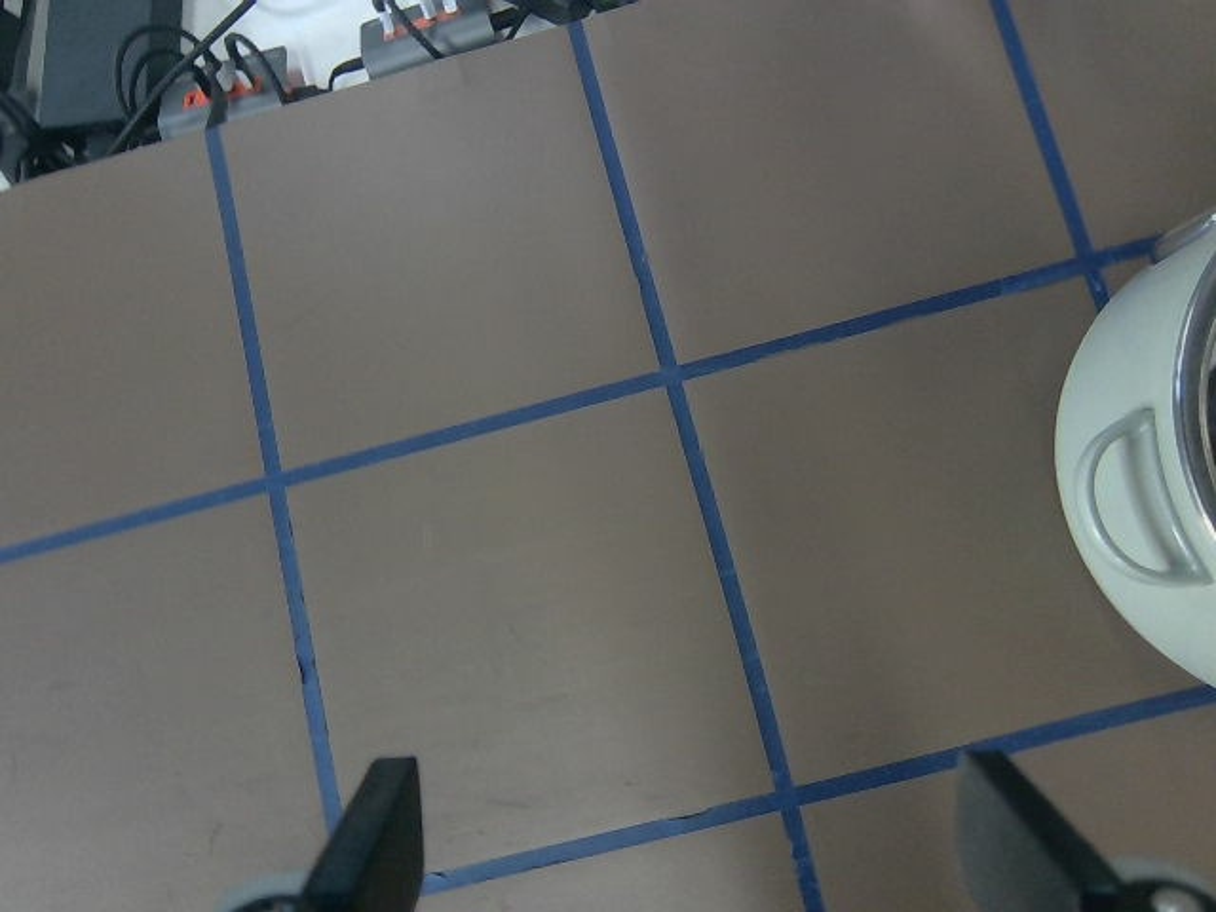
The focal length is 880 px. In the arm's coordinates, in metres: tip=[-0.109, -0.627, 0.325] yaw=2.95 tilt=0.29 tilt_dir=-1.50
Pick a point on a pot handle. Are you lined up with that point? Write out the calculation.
Pot handle: pixel (1184, 570)
Spot straight below the gripper: (684, 666)
Error right in the picture ≈ 0.200 m
Error up in the picture ≈ 0.044 m
Picture right, in the arm's axes = (cos(yaw), sin(yaw)) = (cos(2.95), sin(2.95)) = (-0.982, 0.190)
Picture up, in the arm's axes = (-sin(yaw), cos(yaw)) = (-0.190, -0.982)
Move = error right × picture right + error up × picture up = 0.200 × (-0.982, 0.190) + 0.044 × (-0.190, -0.982) = (-0.205, -0.005) m
New position = tip + move = (-0.109, -0.627) + (-0.205, -0.005) = (-0.314, -0.632) m
Length of the move = √((-0.205)² + (-0.005)²) = 0.205 m
Lined up (within 0.02 m)? 0.205 ≥ 0.02, so no
